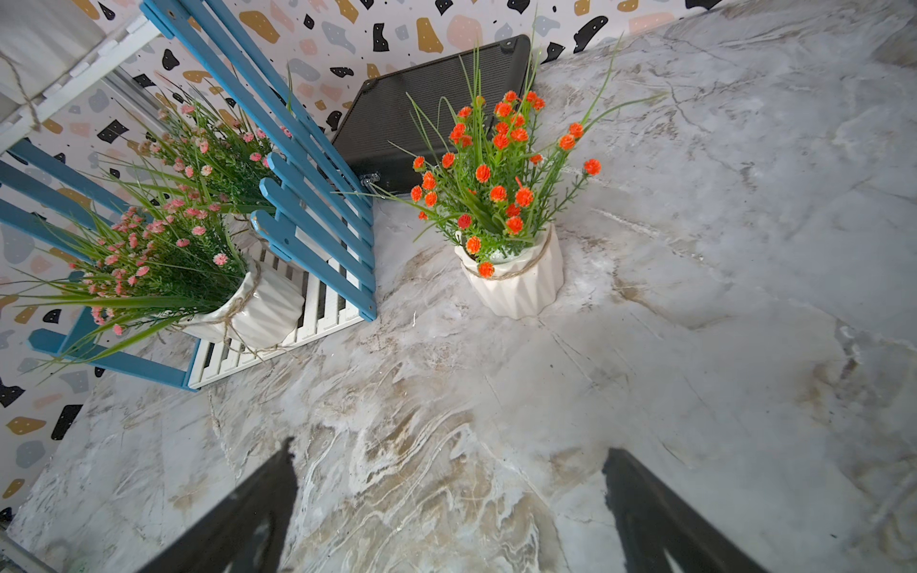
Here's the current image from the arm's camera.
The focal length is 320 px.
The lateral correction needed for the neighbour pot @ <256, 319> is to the left.
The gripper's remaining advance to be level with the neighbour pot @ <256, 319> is 24.5 centimetres.
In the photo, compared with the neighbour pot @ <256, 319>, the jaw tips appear lower.
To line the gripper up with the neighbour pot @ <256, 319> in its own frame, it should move 22.5 centimetres to the left and 10.8 centimetres down.
